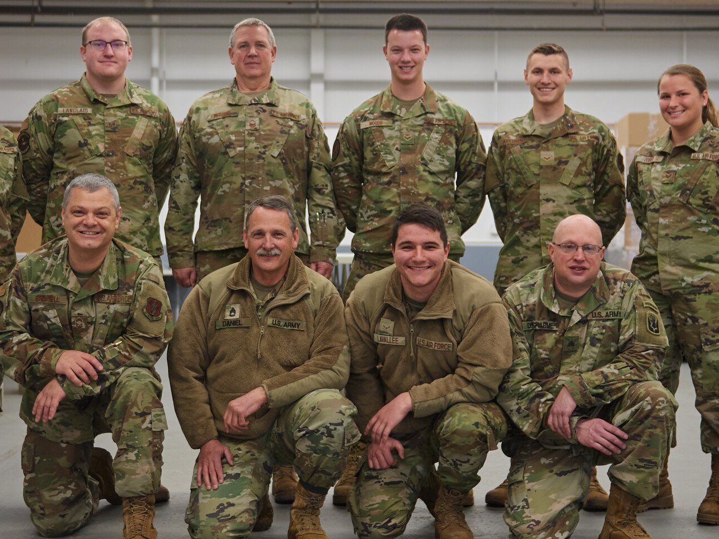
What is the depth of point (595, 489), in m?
3.615
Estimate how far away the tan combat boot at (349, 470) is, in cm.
369.5
